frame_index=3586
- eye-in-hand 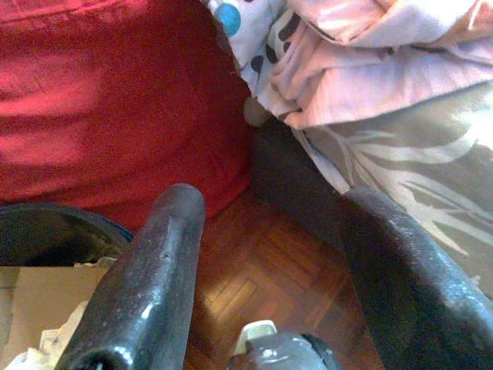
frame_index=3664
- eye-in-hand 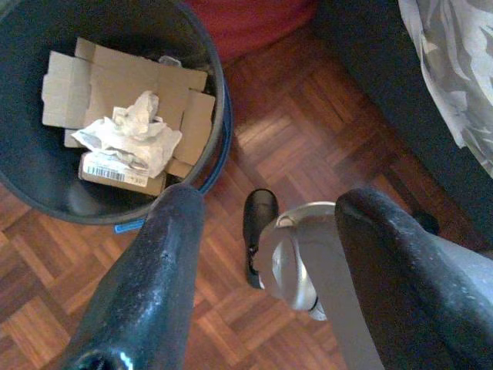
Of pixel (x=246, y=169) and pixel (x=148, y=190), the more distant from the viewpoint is pixel (x=246, y=169).
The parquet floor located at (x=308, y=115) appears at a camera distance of 0.638 m.
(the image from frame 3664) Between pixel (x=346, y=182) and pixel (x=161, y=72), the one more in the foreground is pixel (x=161, y=72).
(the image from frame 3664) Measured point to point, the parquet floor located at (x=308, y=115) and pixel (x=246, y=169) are 0.171 m apart.
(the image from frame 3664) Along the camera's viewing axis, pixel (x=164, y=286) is 0.060 m out.
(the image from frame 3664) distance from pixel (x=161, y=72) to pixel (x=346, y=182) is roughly 0.414 m
